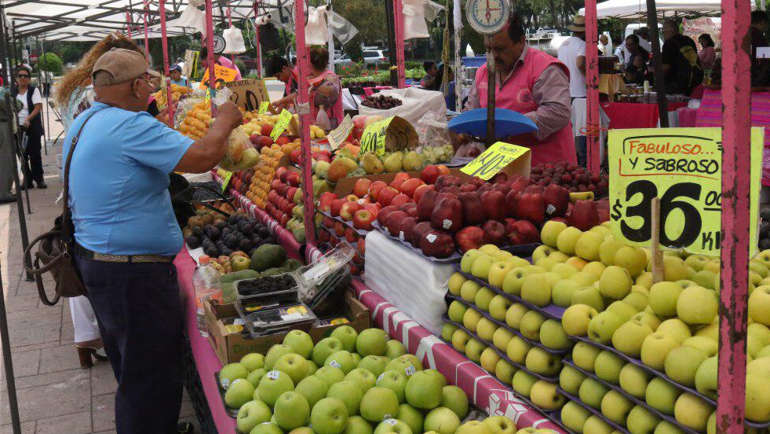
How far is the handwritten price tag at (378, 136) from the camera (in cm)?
447.3
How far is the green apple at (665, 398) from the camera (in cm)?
172.5
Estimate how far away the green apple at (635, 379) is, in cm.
182.1
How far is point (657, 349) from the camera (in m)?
1.762
